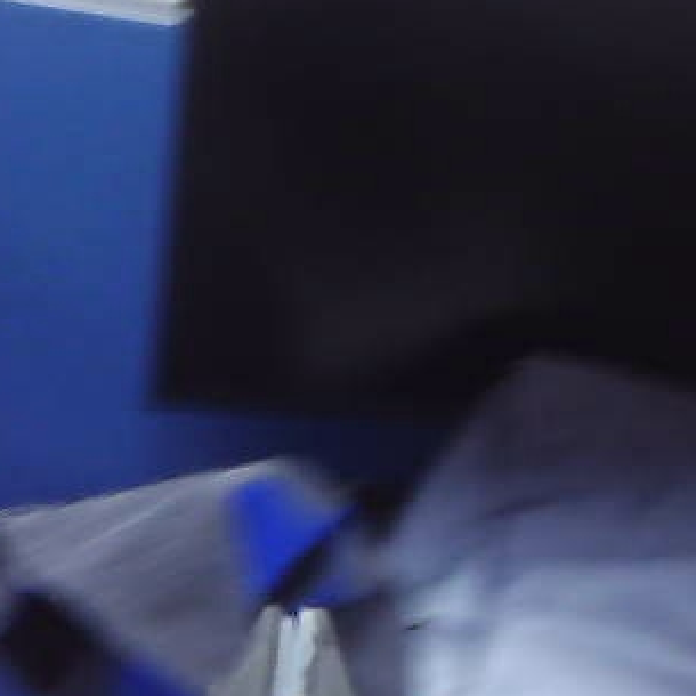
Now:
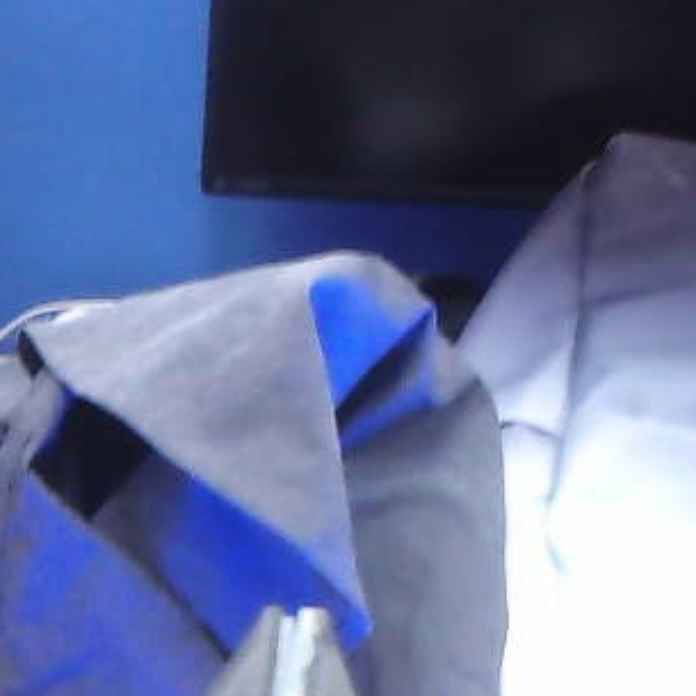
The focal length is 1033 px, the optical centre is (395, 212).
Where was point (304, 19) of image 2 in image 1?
[250, 250]
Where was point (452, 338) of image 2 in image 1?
[374, 541]
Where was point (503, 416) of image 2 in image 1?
[413, 617]
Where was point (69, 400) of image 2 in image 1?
[18, 594]
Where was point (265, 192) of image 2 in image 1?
[209, 406]
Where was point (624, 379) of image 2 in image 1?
[532, 581]
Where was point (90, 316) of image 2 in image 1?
[41, 518]
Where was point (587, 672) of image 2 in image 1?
out of view
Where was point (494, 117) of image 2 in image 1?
[419, 338]
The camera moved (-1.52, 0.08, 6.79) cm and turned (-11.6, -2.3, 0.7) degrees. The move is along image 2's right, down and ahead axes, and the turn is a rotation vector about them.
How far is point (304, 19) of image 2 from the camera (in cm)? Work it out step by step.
Match in image 1: (250, 250)
Lens distortion: small
Without the rotation = (250, 250) rotated by (11.6, 2.3, -0.7) degrees = (290, 41)
Parallax in y = 41 − 19 = 22 px
Pixels from centre = 41 − 212 = -171 px
Depth = (focal length × move down − pixels from centre × move ahead) / parallax = (1033 × 0.08 − (-171) × 6.79) / 22 = (82.64 − (-1161.09)) / 22 = 1243.73 / 22 = 56.5 cm
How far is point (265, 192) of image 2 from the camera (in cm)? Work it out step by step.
Match in image 1: (209, 406)
Lens distortion: small
Without the rotation = (209, 406) rotated by (11.6, 2.3, -0.7) degrees = (256, 196)
Parallax in x = 256 − 265 = -9 px, too small to triangulate
Depth by eye ≈ 61.0 cm
